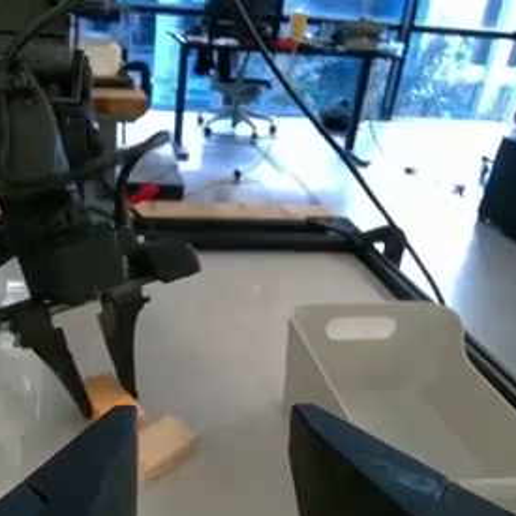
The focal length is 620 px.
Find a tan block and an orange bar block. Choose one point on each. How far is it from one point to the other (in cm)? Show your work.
Tan block: pixel (167, 440), depth ≈ 42.3 cm
Orange bar block: pixel (106, 391), depth ≈ 44.9 cm
Difference across the image ≈ 5.5 cm
Depth difference = 44.9 - 42.3 = 2.6 cm
Straight-line distance = sqrt(difference across the image^2 + depth difference^2) = sqrt(5.5^2 + 2.6^2) = 6.1 cm
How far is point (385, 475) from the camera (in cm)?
7.8
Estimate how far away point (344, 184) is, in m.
3.527
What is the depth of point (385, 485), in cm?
7.5
